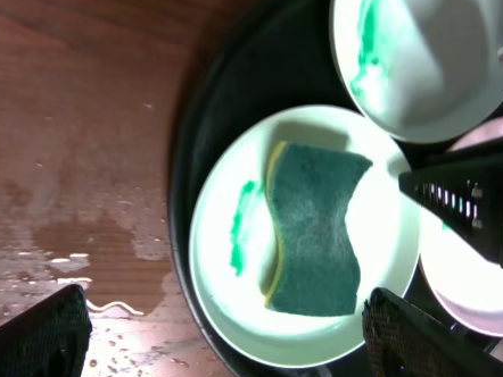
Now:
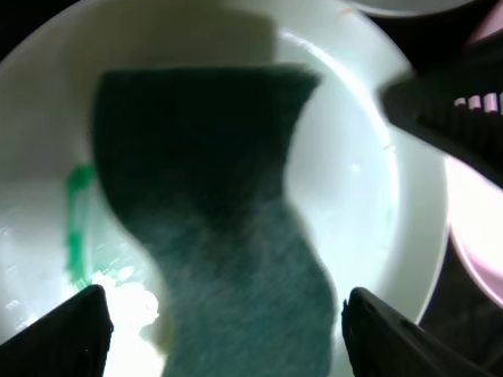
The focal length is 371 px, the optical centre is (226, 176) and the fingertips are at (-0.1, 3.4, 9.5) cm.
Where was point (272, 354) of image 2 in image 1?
[331, 291]
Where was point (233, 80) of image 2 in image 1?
[338, 157]
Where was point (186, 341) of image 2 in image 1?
[290, 276]
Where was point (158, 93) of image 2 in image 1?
[307, 156]
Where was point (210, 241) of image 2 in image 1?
[317, 224]
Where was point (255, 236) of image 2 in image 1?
[334, 229]
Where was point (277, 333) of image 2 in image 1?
[335, 280]
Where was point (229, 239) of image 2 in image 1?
[325, 225]
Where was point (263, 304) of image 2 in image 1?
[333, 263]
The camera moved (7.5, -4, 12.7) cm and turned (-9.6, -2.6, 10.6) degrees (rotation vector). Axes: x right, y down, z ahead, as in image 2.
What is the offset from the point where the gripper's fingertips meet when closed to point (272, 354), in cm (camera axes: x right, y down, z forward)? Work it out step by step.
In image 1: (331, 291)
Lens distortion: small
Corrected for the turn = (331, 291) rotated by (9.6, 2.6, -10.6) degrees = (359, 205)
Parallax in y = 205 - 354 = -149 px
Pixels from centre = 205 - 176 = 29 px
Depth = (focal length * move down - pixels from centre * move ahead) / parallax = (371 * (-4) - 29 * 12.7) / (-149) = (-1484 - 368.3) / (-149) = -1852.3 / (-149) = 12.4 cm
Right of the camera = (x - centre x) * depth / focal length = (272 - 226) * 12.4 / 371 = 1.5 cm
Down from the camera = (y - centre y) * depth / focal length = (354 - 176) * 12.4 / 371 = 5.9 cm
Offset = (right, down, depth) - fingertips = (1.5, 5.9, 12.4) - (-0.1, 3.4, 9.5) = (1.6, 2.5, 2.9) cm
Between the fingers? no
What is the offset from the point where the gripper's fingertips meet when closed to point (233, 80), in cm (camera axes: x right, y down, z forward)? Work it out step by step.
In image 1: (338, 157)
Lens distortion: small
Corrected for the turn = (338, 157) rotated by (9.6, 2.6, -10.6) degrees = (348, 70)
Parallax in x = 348 - 233 = 115 px
Pixels from centre = 348 - 226 = 122 px
Depth = (focal length * move right - pixels from centre * move ahead) / parallax = (371 * 7.5 - 122 * 12.7) / 115 = (2782.5 - 1549.4) / 115 = 1233.1 / 115 = 10.7 cm
Right of the camera = (x - centre x) * depth / focal length = (233 - 226) * 10.7 / 371 = 0.2 cm
Down from the camera = (y - centre y) * depth / focal length = (80 - 176) * 10.7 / 371 = -2.8 cm
Offset = (right, down, depth) - fingertips = (0.2, -2.8, 10.7) - (-0.1, 3.4, 9.5) = (0.3, -6.2, 1.2) cm
Between the fingers? no
